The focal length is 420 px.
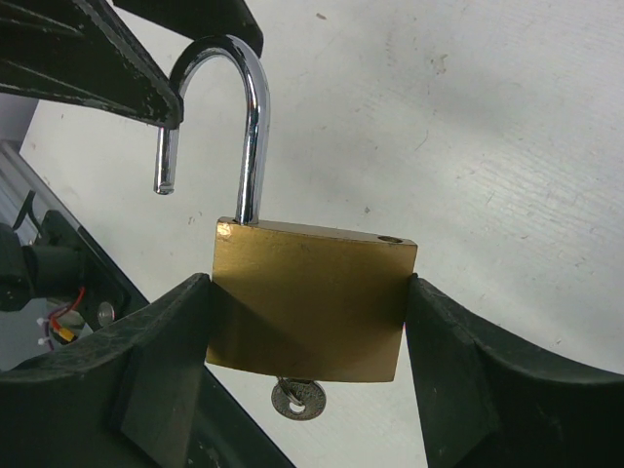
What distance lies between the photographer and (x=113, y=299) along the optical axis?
19.46 inches

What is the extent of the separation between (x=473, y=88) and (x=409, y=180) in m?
0.083

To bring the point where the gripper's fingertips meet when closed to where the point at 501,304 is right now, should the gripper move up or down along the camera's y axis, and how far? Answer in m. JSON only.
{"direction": "down", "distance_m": 0.032}

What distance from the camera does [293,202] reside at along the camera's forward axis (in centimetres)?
38.8

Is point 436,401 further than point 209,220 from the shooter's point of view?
No

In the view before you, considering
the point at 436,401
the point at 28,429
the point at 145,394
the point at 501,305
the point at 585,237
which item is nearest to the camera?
the point at 28,429

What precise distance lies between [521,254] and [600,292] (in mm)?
52

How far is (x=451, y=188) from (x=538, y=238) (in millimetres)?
70

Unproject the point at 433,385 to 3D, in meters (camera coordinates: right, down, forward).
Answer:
(0.031, 0.039, 0.108)

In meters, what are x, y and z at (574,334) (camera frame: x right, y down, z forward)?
(0.172, 0.066, 0.273)

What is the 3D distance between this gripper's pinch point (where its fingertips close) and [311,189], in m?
0.237

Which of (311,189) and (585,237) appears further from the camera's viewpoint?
(311,189)

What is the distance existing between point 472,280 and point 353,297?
198mm

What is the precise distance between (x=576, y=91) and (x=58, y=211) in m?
0.596

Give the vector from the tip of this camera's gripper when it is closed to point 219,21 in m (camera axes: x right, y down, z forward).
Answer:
(-0.038, -0.108, 0.029)

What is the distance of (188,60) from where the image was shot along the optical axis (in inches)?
5.68

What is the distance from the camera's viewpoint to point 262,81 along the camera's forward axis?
0.440 ft

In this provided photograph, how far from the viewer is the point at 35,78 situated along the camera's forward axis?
14.1 centimetres

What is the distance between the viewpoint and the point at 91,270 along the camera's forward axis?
51.7cm

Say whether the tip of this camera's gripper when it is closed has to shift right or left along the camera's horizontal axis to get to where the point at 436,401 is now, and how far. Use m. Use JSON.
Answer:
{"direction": "right", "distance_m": 0.033}

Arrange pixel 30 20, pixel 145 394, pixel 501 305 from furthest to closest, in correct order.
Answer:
1. pixel 501 305
2. pixel 30 20
3. pixel 145 394

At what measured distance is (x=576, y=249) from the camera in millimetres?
275

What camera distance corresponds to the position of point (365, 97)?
35.8 cm

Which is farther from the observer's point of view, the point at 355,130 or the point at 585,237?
the point at 355,130

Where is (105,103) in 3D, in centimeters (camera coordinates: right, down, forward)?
(-7.0, -4.4, 14.3)

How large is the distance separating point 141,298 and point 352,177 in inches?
11.18

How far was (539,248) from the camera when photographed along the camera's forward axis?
11.27 inches
